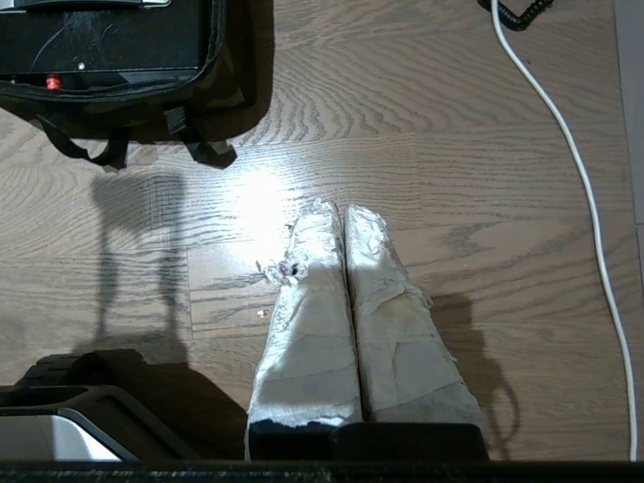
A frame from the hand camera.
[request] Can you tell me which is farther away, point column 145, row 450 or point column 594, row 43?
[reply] Point column 594, row 43.
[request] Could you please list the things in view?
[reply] Wrapped gripper fingers, dark bag, white cable, black coiled cord, black and grey object, floor.
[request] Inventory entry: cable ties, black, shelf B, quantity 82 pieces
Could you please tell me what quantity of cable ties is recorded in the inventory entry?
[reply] The recorded quantity is 82 pieces.
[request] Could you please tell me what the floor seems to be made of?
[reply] The floor seems to be made of wood or a wood-look laminate.
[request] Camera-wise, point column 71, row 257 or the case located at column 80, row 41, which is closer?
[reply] The case located at column 80, row 41.
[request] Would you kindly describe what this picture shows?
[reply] A gripper with two fingers wrapped in worn, whitish material points down at a wood-grain floor, with a dark bag at the upper left, a black and grey object at the lower left and a white cable on the right.
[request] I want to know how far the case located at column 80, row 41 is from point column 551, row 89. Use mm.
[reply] Approximately 586mm.
